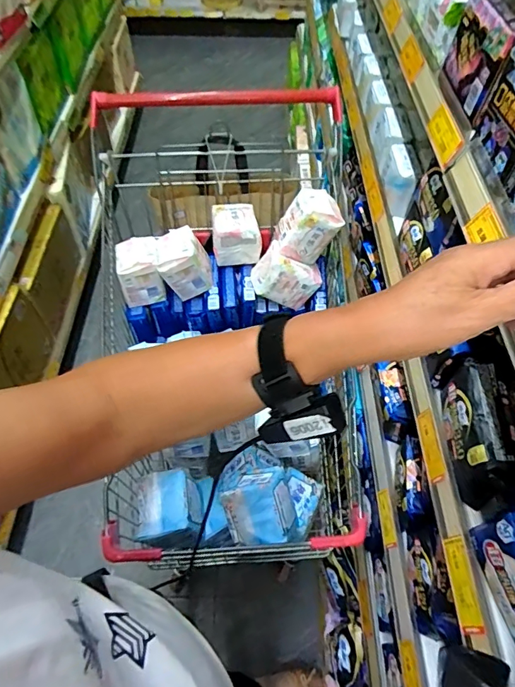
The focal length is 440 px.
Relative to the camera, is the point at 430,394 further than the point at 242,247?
No

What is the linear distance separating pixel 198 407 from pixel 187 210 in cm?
78.3

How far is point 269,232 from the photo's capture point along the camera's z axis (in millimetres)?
1043

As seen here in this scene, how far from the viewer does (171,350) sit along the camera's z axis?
1.170 ft

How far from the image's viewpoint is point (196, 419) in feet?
1.15

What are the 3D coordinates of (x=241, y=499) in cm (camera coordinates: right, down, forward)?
(-2.8, 27.2, 76.0)

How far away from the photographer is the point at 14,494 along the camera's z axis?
0.30 m

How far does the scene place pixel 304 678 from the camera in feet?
3.58

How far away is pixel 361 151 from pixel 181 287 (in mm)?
509

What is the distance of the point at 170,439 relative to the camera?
1.225 ft

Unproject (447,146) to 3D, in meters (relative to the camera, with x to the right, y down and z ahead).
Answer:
(0.240, -0.248, 0.550)

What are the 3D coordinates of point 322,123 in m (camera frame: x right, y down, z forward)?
(0.248, -0.836, 1.656)

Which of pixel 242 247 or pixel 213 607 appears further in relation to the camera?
pixel 213 607

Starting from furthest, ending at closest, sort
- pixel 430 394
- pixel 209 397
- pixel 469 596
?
pixel 430 394 > pixel 469 596 > pixel 209 397

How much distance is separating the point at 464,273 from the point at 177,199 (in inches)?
33.53

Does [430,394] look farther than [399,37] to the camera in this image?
No

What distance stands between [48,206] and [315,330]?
4.994 feet

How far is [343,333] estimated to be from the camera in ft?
0.97

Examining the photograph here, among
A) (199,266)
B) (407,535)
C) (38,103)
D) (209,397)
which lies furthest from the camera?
(38,103)

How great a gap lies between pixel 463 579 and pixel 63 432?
0.47 meters

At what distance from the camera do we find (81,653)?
0.857ft

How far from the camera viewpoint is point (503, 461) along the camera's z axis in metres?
0.46

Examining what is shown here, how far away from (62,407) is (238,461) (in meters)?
0.59
